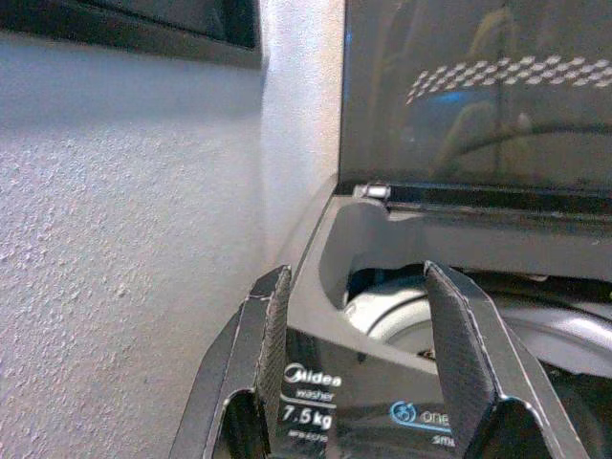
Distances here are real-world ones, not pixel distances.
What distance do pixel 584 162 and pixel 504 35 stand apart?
178mm

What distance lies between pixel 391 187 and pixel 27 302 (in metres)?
0.389

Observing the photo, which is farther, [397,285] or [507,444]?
[397,285]

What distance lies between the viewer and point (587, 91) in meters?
0.428

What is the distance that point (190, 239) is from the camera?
1.462 ft

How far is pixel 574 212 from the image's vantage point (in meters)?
0.456

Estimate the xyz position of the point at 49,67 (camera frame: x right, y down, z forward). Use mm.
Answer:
(-163, -101, 244)

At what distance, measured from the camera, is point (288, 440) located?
19.2 cm

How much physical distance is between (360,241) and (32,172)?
1.088 ft

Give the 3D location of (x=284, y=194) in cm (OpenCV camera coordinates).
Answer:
(-4.2, -6.1, 71.7)

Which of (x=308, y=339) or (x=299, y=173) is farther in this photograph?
(x=299, y=173)

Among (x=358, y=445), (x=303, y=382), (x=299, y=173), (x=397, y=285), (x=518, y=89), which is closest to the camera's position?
(x=358, y=445)

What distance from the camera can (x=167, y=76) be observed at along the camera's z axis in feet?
1.227

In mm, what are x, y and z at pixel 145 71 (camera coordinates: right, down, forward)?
(-142, -138, 340)

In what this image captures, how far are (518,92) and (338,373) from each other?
39.5 centimetres

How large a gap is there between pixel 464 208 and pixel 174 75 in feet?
1.187

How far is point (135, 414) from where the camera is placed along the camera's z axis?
1.177 ft

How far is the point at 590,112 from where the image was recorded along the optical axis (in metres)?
0.435

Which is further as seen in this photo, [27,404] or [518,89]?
[518,89]

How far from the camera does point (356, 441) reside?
19.0cm

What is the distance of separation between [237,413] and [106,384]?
310 millimetres

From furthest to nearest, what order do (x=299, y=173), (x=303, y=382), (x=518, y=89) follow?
(x=299, y=173) → (x=518, y=89) → (x=303, y=382)

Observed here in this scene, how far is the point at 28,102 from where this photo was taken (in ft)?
0.762
